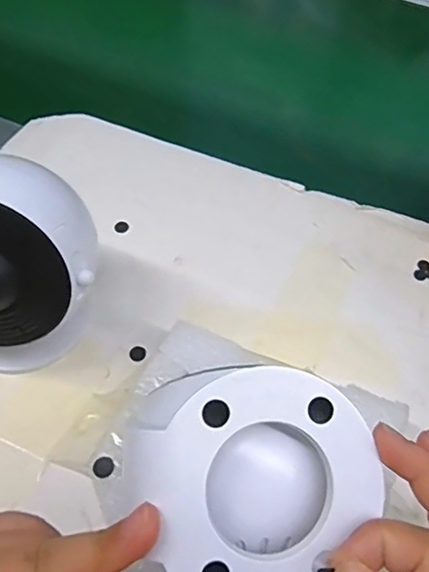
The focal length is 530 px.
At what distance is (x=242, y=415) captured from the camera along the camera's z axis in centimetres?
19.8

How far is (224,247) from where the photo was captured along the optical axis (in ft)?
1.325

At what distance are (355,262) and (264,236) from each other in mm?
73

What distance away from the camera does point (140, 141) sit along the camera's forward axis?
0.456 meters

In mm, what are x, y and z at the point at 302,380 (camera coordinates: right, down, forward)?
(34, 36, 204)

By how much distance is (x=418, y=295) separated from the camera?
0.381 m

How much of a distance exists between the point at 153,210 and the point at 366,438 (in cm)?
26.8

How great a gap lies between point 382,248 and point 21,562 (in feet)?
1.031

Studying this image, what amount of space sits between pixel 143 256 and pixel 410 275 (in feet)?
0.658

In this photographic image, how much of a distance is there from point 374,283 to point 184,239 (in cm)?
14.7

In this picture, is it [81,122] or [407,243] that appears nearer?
[407,243]

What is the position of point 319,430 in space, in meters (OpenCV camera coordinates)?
(0.040, 0.054, 0.201)

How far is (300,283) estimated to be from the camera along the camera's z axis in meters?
0.386

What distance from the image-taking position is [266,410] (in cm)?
19.9

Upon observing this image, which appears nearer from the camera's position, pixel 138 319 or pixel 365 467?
pixel 365 467

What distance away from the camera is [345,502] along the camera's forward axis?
197 mm

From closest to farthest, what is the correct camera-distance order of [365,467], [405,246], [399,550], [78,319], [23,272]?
[399,550], [365,467], [23,272], [78,319], [405,246]

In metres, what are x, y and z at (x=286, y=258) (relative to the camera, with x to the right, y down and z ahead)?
(0.055, -0.021, 0.399)

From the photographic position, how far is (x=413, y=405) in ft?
1.096

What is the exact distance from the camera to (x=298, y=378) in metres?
0.204

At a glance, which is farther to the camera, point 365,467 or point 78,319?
point 78,319

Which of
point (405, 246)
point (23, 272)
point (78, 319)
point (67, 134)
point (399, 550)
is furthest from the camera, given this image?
point (67, 134)

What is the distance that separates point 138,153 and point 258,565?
341mm
